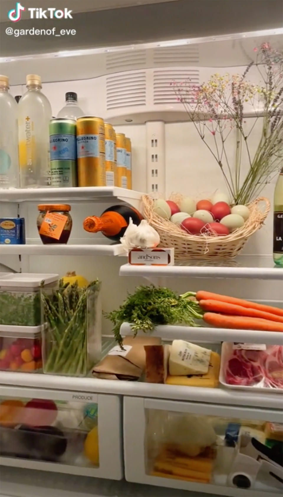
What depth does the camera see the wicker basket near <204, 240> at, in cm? 118.0 centimeters
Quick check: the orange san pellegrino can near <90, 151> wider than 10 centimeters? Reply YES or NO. NO
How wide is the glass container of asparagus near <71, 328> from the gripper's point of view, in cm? 11.4 centimeters
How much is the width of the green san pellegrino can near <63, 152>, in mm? 54 millimeters
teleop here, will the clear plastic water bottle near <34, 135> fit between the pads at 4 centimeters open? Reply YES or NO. NO
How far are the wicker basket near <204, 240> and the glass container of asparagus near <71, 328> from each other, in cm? 33.4 centimeters
